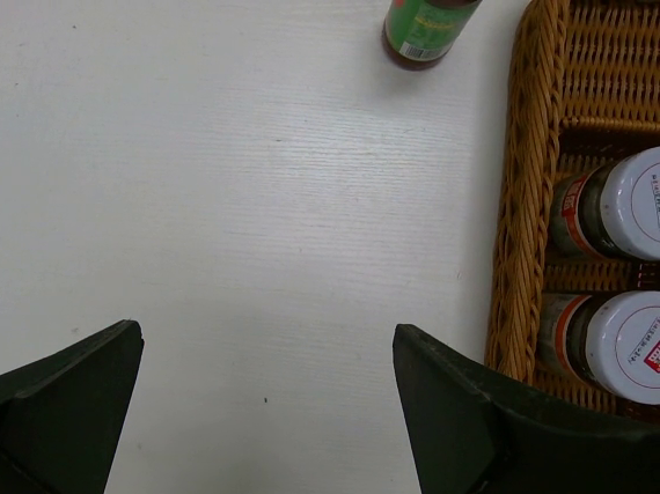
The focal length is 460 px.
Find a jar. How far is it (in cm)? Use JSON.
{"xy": [599, 340], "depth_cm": 24.3}
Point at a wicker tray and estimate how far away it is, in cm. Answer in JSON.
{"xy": [584, 95], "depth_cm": 33.5}
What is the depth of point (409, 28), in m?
0.30
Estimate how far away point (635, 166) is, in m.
0.24
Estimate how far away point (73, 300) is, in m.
0.36
